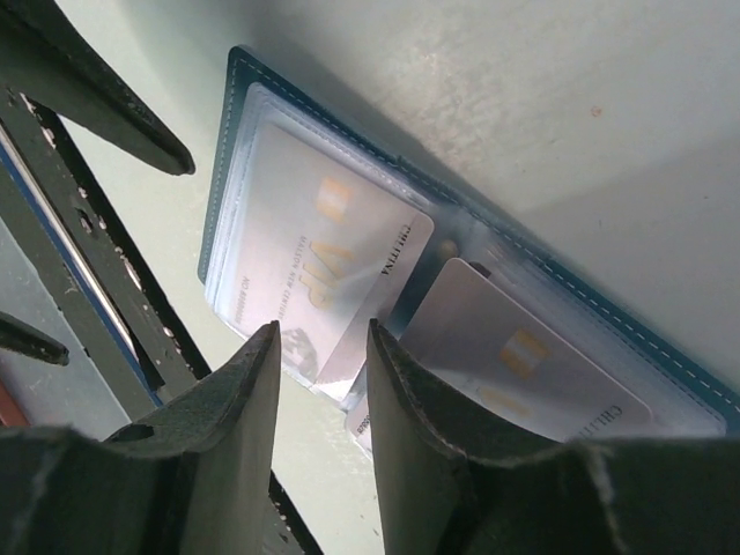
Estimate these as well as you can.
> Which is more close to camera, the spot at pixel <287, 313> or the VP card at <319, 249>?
The VP card at <319, 249> is nearer.
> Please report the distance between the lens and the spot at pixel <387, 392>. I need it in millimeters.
Approximately 102 mm.
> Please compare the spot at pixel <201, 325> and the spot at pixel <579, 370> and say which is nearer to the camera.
It's the spot at pixel <579, 370>.
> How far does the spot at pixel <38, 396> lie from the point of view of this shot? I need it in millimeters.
The camera is 466 mm from the spot at pixel <38, 396>.
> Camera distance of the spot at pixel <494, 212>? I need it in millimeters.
The camera is 122 mm from the spot at pixel <494, 212>.
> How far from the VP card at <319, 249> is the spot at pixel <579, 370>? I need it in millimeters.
My estimate is 74 mm.
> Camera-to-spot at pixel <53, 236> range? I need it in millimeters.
Estimated at 272 mm.
